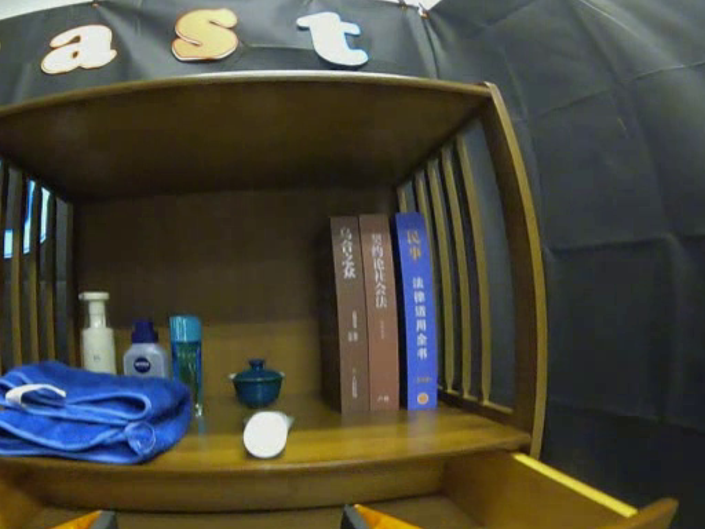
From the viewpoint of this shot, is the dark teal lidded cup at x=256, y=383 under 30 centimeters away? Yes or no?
no
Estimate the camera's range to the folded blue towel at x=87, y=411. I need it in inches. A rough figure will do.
12 inches
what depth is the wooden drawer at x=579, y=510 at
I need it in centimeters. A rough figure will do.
26 centimeters
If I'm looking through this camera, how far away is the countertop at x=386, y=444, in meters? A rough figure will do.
0.37 meters
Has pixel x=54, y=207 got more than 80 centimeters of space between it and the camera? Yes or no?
no
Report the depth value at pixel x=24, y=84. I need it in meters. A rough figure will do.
0.96 meters
